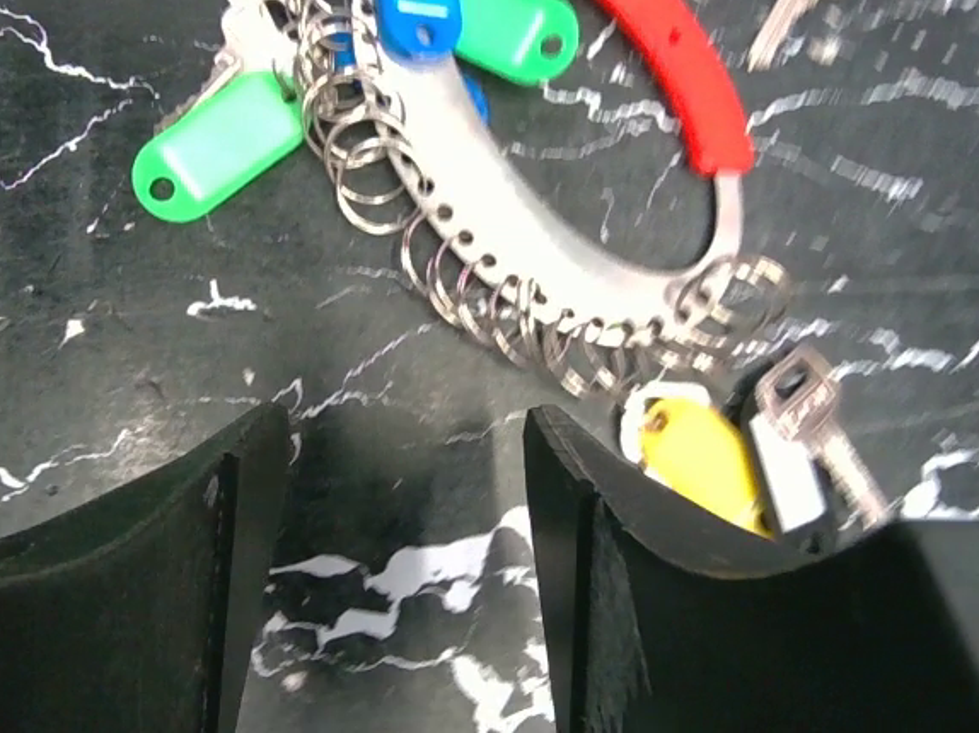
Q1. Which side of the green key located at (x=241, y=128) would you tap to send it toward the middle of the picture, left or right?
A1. left

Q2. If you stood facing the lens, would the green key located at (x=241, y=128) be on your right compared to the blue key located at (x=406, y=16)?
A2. yes

